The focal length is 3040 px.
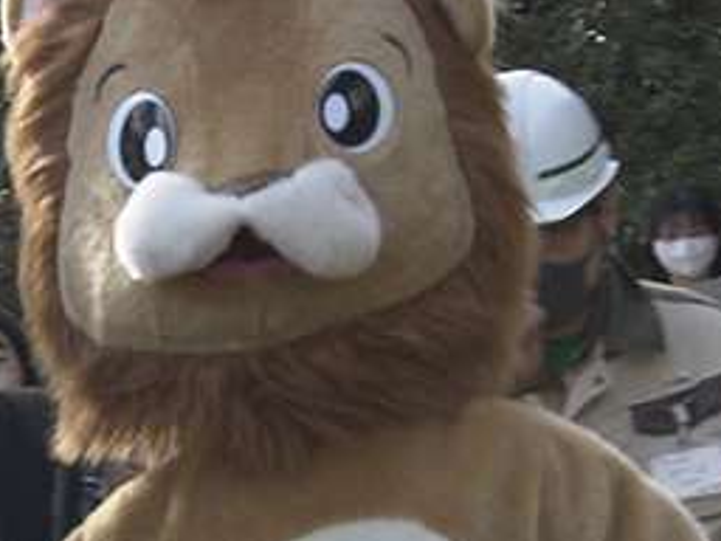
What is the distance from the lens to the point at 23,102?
13.4ft

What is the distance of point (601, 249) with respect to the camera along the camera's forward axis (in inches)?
203

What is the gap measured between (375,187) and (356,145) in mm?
68

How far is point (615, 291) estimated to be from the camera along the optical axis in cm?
511

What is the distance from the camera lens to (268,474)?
3829mm

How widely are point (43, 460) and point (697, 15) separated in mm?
7630

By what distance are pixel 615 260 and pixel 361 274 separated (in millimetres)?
1512

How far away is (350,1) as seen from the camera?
3.94m

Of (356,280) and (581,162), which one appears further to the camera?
(581,162)

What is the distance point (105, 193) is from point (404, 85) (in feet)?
1.34

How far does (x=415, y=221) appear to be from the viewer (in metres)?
3.83

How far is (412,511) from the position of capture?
3773mm

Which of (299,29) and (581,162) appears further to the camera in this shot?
(581,162)

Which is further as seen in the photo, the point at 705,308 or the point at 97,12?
the point at 705,308

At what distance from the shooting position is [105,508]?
3.94 m

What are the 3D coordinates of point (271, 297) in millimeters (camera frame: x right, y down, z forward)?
(-110, 33, 3766)

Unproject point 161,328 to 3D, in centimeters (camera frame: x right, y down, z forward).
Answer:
(-25, 7, 380)

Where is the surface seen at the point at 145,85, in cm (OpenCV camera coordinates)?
(-28, -24, 390)

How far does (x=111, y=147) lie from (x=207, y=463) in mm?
427

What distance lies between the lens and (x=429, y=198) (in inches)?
152

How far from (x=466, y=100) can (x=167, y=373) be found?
21.4 inches
